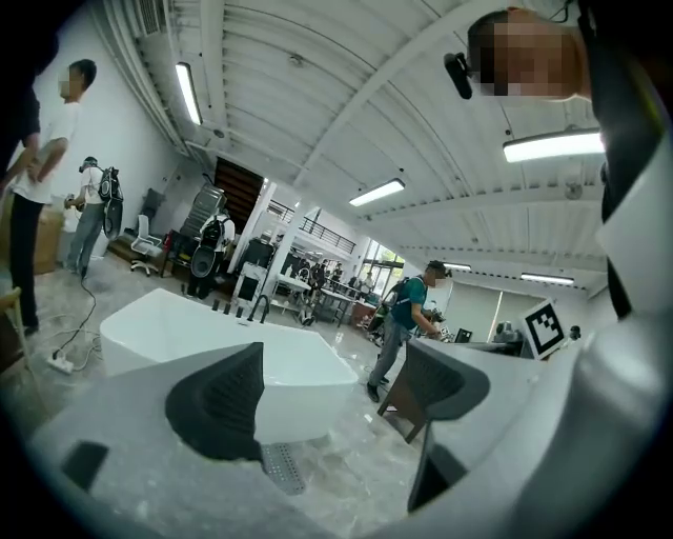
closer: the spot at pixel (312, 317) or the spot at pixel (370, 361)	spot at pixel (370, 361)
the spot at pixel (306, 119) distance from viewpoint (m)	1.7
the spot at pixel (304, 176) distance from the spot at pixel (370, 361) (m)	3.9
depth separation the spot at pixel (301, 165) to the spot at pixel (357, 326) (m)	2.0
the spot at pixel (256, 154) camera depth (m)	2.9
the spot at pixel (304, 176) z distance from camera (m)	3.0
